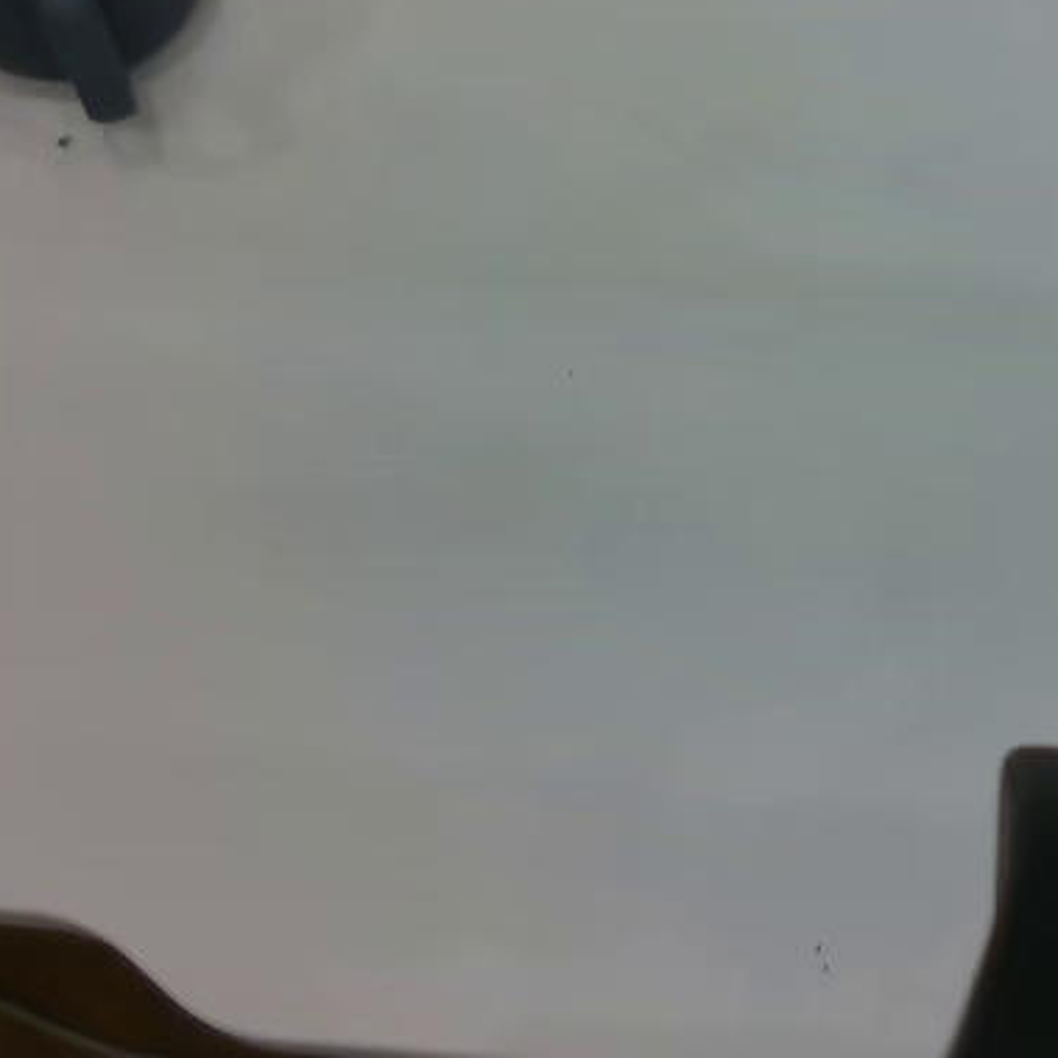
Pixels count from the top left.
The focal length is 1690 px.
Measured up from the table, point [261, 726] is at 0.0 centimeters.
